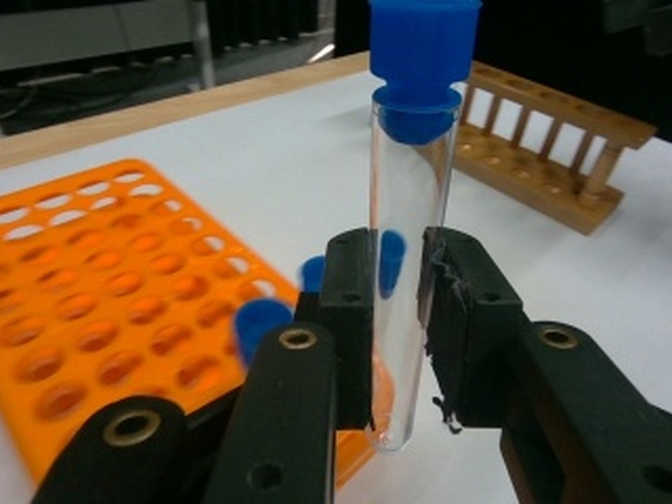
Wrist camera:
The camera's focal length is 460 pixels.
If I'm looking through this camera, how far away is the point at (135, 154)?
40.4 cm
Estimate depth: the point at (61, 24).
147.1 cm
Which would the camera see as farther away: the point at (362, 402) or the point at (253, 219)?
the point at (253, 219)
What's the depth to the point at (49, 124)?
166.5 cm
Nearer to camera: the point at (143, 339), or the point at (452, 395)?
the point at (452, 395)
